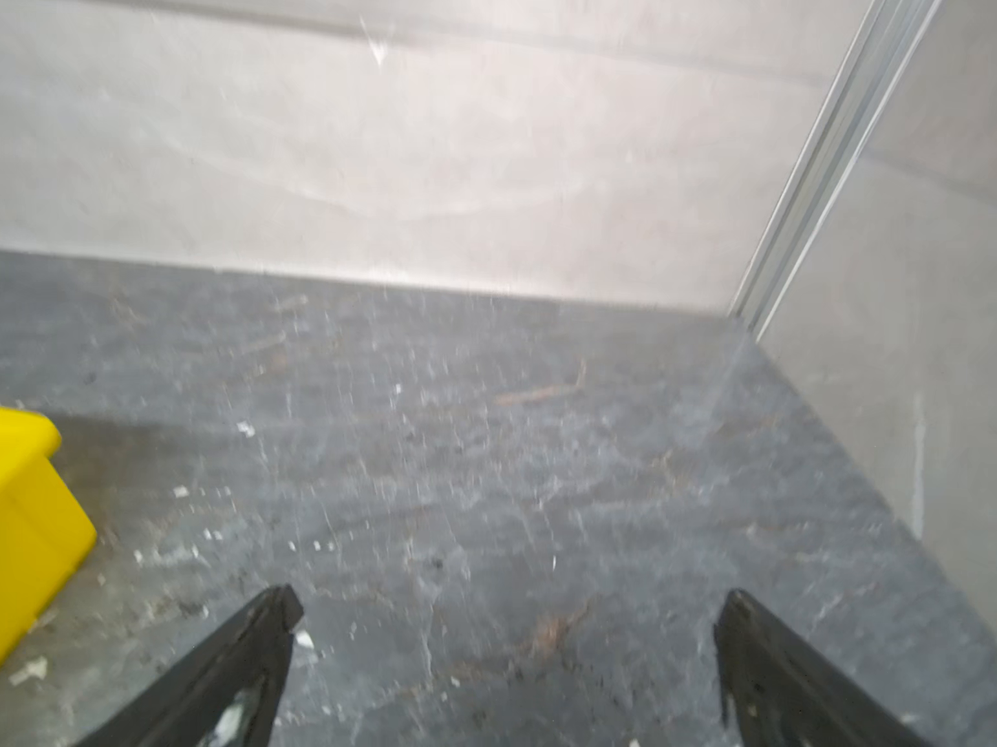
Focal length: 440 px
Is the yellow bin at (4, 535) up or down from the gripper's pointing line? down
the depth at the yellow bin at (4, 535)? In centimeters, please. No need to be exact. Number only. 18
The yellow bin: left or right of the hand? left
